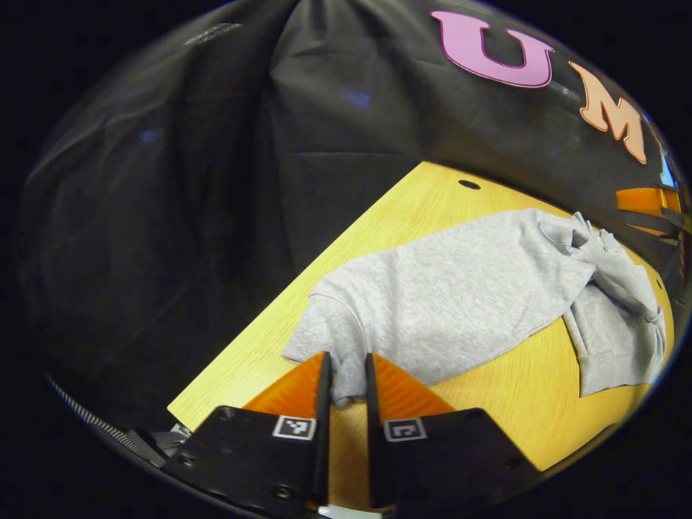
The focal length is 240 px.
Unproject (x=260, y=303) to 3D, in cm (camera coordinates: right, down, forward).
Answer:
(-26.0, 15.2, 65.6)

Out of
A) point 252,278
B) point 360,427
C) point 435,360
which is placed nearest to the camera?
point 360,427

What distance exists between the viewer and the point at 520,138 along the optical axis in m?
0.36

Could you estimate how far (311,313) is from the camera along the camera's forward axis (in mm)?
169

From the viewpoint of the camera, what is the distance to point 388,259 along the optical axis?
22.0 centimetres

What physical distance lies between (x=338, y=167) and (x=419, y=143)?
0.23m

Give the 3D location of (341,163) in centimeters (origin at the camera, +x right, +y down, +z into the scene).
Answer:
(-1.3, -28.8, 56.1)

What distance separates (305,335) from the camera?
15.6 cm

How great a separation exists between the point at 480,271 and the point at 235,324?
59.0 centimetres

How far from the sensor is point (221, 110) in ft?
1.05

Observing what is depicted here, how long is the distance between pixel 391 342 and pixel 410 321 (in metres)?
0.03

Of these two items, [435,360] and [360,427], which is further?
[435,360]

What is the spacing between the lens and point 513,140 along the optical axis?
380 mm

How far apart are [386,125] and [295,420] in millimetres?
630

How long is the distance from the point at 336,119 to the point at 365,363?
59.2 cm

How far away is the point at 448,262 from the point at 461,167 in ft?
1.49

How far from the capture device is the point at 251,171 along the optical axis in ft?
1.62

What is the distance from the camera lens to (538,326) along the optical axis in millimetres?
151

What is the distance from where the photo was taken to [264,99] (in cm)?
41.5

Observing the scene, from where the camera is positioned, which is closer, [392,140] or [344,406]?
[344,406]

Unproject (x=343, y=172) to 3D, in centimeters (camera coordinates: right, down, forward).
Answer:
(-0.8, -26.3, 57.6)

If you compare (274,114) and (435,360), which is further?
(274,114)

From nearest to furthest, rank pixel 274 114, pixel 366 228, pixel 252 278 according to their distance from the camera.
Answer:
pixel 366 228 < pixel 274 114 < pixel 252 278
